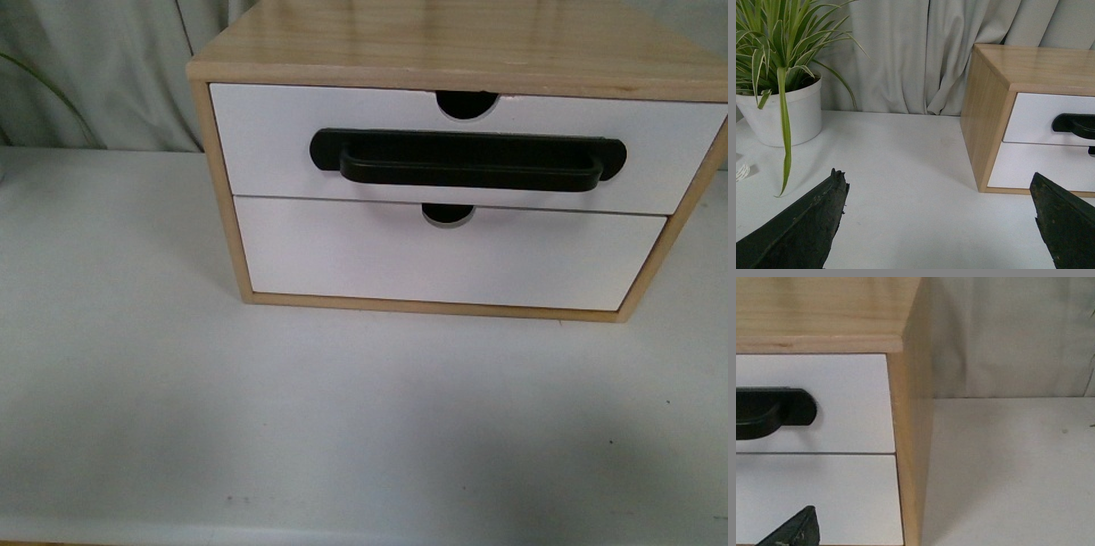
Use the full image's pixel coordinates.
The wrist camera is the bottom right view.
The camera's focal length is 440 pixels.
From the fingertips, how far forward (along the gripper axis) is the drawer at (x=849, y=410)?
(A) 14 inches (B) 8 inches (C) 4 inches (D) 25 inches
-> (B)
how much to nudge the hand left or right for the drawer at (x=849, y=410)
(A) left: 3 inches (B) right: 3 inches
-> (A)
